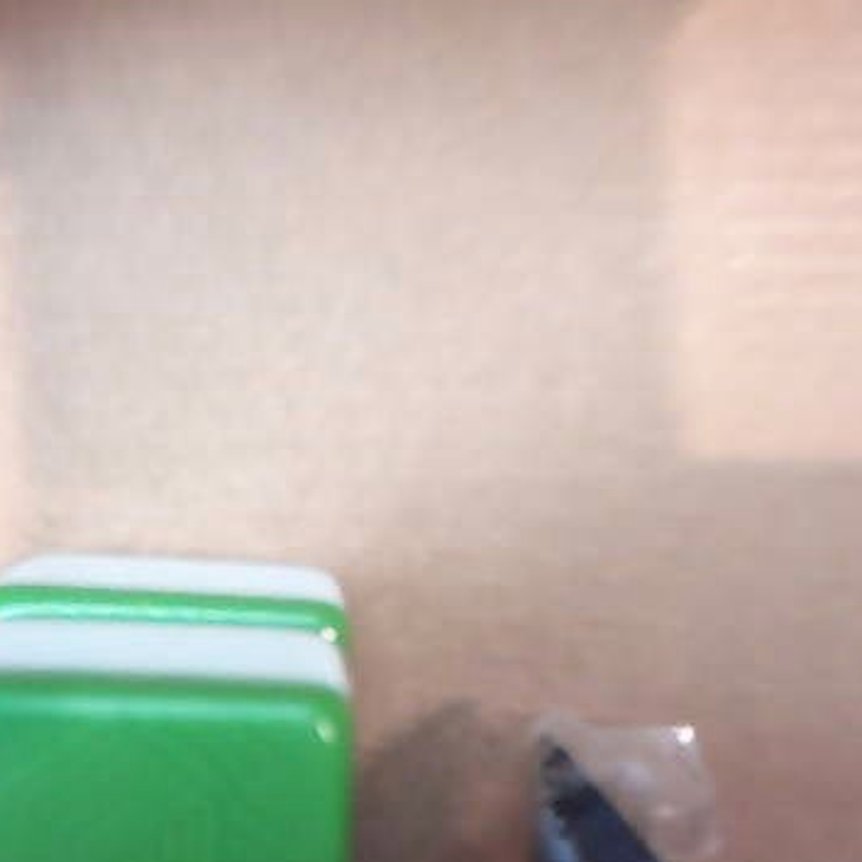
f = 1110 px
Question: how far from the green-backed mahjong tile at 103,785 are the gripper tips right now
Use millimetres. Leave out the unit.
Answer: 28

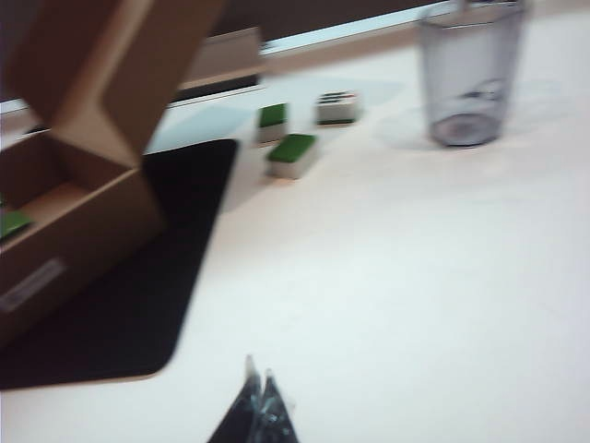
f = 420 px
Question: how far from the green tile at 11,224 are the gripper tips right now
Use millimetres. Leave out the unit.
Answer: 309

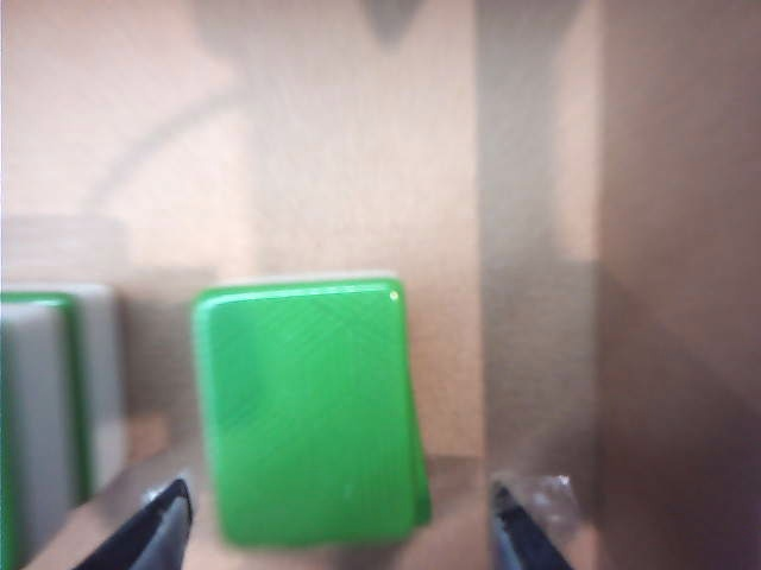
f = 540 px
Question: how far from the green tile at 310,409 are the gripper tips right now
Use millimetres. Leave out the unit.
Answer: 26

